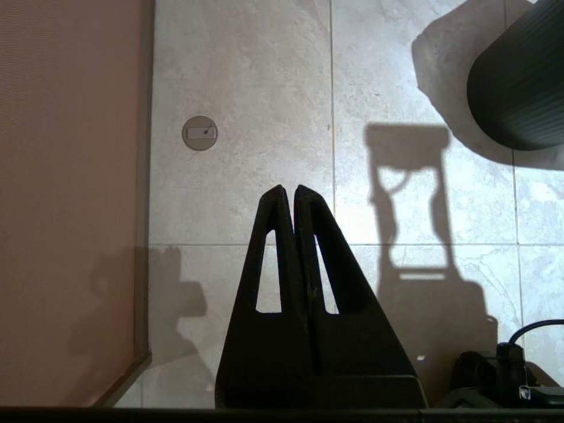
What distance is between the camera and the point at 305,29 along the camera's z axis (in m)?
0.67

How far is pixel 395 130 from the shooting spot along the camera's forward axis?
2.178 feet

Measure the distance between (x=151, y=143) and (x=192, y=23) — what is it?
0.714 feet

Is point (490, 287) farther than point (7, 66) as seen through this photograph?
Yes

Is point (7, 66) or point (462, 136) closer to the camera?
point (7, 66)

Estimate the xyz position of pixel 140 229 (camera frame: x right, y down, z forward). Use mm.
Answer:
(-214, 27, 561)

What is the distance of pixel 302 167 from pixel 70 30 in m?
0.38

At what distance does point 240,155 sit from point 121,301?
29.0 cm

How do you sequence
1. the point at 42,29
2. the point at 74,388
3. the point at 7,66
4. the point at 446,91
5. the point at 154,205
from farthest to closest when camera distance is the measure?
the point at 446,91 > the point at 154,205 > the point at 74,388 > the point at 42,29 > the point at 7,66

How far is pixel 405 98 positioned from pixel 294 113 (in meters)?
0.19

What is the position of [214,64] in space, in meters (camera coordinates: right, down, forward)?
(-0.116, -0.249, 0.643)

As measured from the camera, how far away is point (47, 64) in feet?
1.08

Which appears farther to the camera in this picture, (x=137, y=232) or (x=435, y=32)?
(x=435, y=32)

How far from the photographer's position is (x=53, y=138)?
0.34m

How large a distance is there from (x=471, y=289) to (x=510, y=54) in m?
0.36

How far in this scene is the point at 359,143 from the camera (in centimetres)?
65.6

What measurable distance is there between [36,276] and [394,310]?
518mm

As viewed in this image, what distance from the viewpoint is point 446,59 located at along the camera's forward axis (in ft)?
2.26

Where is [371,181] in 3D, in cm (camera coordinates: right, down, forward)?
(14.6, -4.9, 65.1)

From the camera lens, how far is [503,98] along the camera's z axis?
578mm

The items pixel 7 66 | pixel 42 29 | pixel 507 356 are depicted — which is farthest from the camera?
pixel 507 356

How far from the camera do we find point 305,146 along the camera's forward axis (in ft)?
2.12

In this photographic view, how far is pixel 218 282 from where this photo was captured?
612 millimetres
